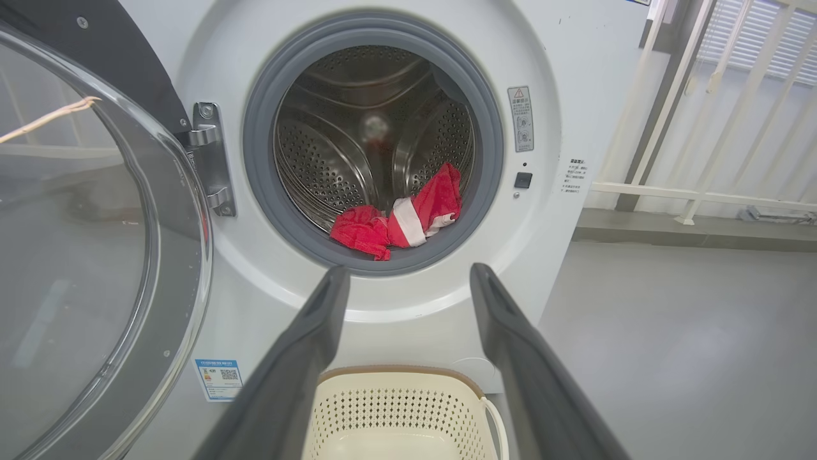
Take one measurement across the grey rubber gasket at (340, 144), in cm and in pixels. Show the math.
True size ≈ 34.0 cm
Endpoints: (243, 144), (503, 144)
Size in the image = 503 − 243 = 260 px
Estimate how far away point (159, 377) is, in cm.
25.7
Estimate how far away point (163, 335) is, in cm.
28.2
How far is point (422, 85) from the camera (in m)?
0.685
